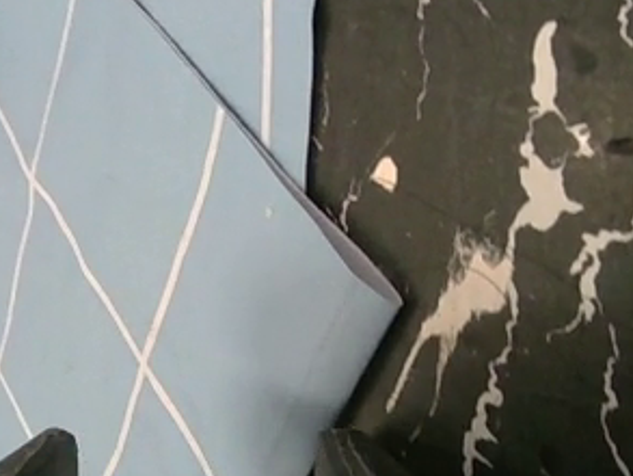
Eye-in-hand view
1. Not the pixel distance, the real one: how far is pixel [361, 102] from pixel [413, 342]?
40 mm
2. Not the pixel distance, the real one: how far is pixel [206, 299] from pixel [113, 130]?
59 mm
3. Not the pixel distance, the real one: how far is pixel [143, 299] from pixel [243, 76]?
67 mm
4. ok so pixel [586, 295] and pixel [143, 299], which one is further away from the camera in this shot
pixel [143, 299]
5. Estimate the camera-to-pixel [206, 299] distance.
185 mm
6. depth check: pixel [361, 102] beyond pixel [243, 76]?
no
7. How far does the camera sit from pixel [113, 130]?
217 mm
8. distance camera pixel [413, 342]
138 mm
